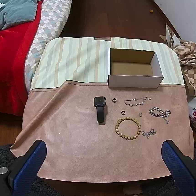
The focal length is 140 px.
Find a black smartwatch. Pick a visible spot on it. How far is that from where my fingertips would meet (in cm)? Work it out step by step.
Where the fingertips would meet: pixel (102, 136), depth ~ 13.1 cm
Black smartwatch: pixel (99, 108), depth ~ 39.5 cm
Forward = object depth - fingertip depth = 39.5 - 13.1 = 26.4 cm
Right of the fingertips ~ -0.8 cm
Down from the fingertips ~ -1.1 cm
Straight-line distance = sqrt(forward**2 + right**2 + down**2) = sqrt(26.4**2 + (-0.8)**2 + (-1.1)**2) = 26.4 cm
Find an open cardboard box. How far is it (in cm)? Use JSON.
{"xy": [134, 80], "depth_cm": 44.1}
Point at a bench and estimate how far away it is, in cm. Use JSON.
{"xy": [79, 150], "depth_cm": 38.3}
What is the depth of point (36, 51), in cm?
52.3
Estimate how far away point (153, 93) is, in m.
0.472
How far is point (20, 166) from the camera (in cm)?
7.4
